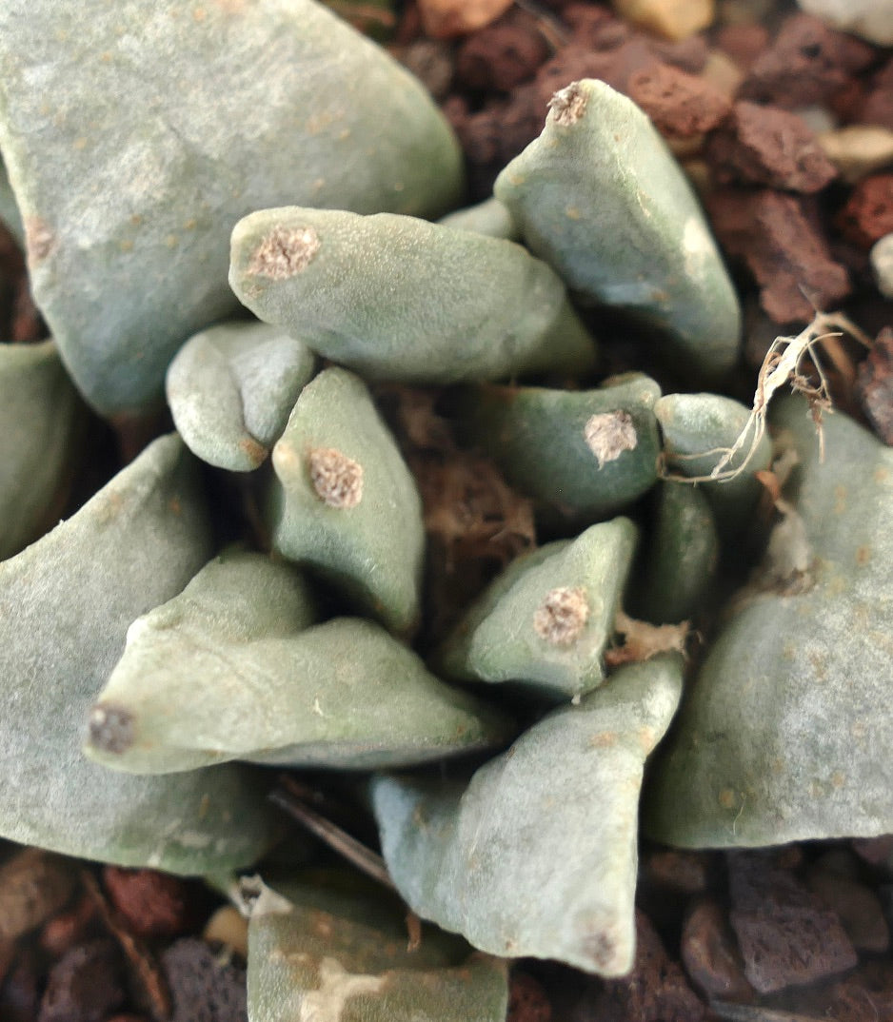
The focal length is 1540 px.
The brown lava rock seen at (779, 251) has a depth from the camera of 106 millimeters.
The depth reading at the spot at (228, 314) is 107 millimeters.
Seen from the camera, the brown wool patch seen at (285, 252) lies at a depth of 88 millimeters.
